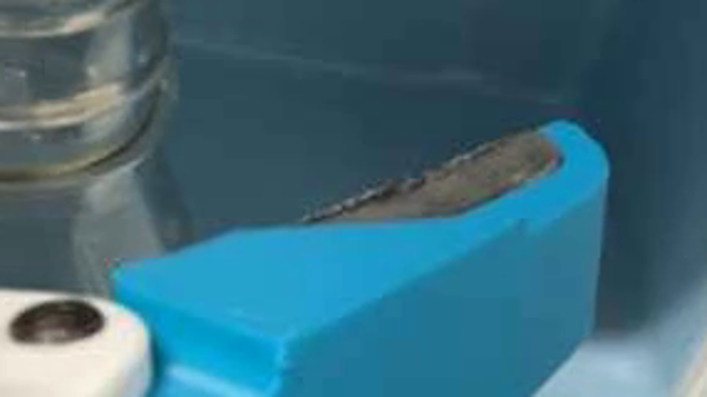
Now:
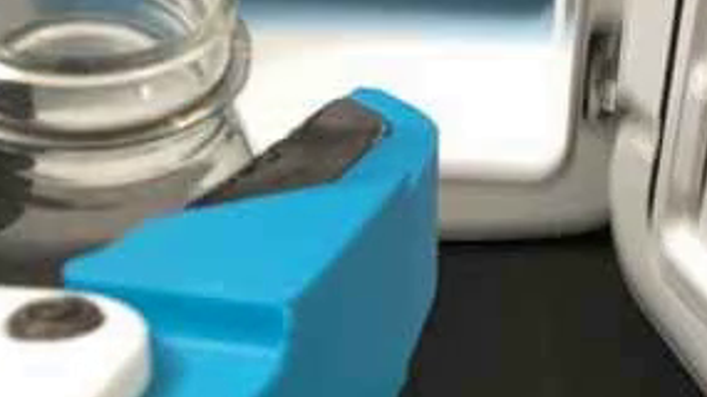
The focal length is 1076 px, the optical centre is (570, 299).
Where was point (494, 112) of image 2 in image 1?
out of view
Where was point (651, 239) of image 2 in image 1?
out of view
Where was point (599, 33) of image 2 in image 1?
out of view
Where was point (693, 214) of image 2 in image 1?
out of view
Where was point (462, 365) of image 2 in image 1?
out of view
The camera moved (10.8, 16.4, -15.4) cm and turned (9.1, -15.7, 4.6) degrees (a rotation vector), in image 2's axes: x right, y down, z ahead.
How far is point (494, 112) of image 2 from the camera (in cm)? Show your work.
Same point in image 1: out of view, so can't triangulate
Depth by eye ≈ 37.1 cm
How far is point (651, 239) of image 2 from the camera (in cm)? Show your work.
Same point in image 1: out of view, so can't triangulate
Depth by eye ≈ 31.8 cm
